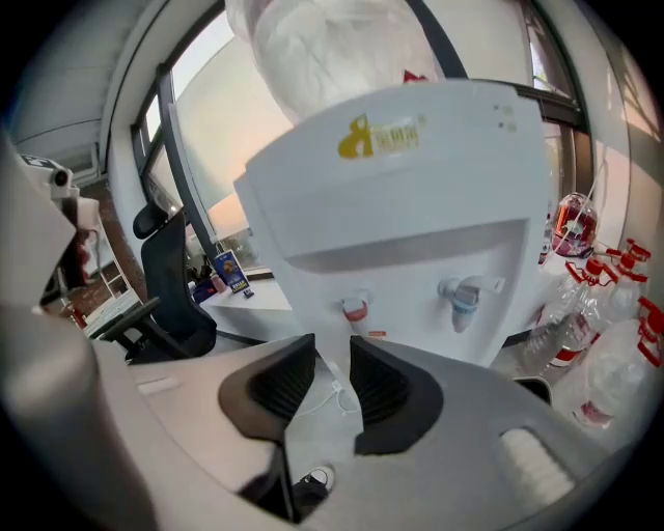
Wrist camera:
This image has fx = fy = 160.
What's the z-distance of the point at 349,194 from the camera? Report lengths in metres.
0.110 m.
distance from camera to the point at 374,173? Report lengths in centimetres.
9.7 cm.
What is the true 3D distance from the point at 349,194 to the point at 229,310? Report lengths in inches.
43.0 in.
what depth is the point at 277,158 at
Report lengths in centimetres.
10.9 cm.
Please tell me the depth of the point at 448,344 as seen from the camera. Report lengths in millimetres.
185 mm.
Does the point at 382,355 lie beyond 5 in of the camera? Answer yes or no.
No.
